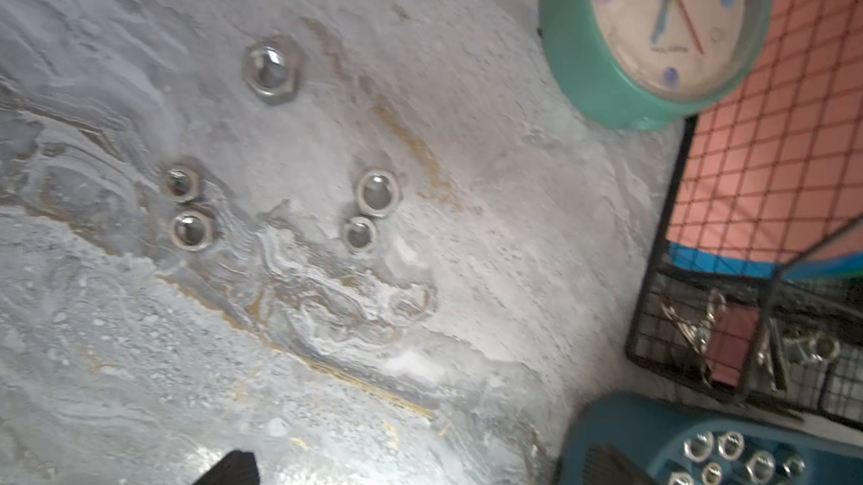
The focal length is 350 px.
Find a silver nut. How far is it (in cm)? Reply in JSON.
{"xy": [272, 58], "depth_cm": 17.0}
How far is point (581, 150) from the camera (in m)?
0.216
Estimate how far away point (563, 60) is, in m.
0.198
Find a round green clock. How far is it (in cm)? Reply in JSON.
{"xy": [655, 17], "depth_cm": 18.6}
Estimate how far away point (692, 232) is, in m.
0.213
